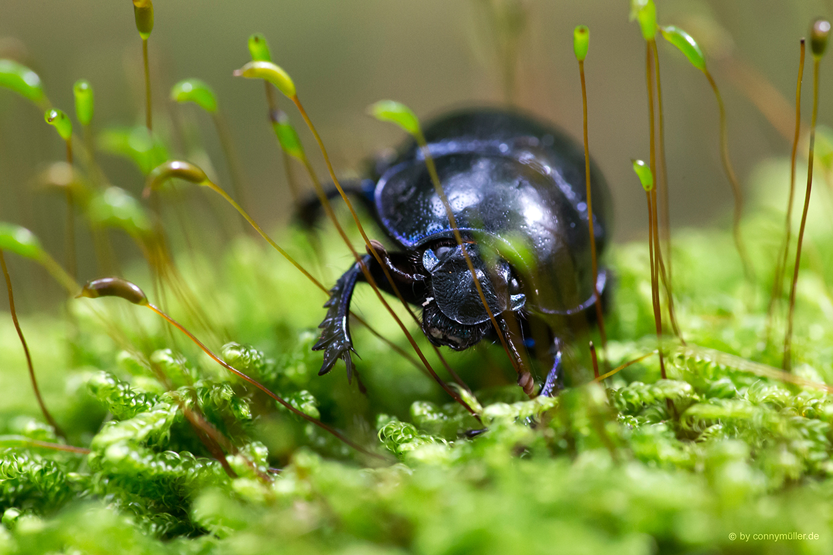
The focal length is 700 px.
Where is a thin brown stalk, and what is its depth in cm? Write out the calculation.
Pixel: (653, 205)
Edge pixels: (648, 42), (663, 378)
Size in pixels = sqrt((663 - 648)^2 + (378 - 42)^2) = 336 px
Actual size ≈ 1.3 cm
Depth = focal length * actual size / size in pixels = 700 * 1.3 / 336 = 2.7 cm
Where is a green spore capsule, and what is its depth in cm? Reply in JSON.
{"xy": [113, 290], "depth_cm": 2.3}
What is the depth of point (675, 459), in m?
0.021
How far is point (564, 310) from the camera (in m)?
0.028
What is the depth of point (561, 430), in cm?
2.3
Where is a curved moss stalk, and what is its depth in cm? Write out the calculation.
Pixel: (292, 94)
Edge pixels: (264, 62), (476, 417)
Size in pixels = sqrt((476 - 264)^2 + (417 - 62)^2) = 413 px
Actual size ≈ 1.4 cm
Depth = focal length * actual size / size in pixels = 700 * 1.4 / 413 = 2.4 cm
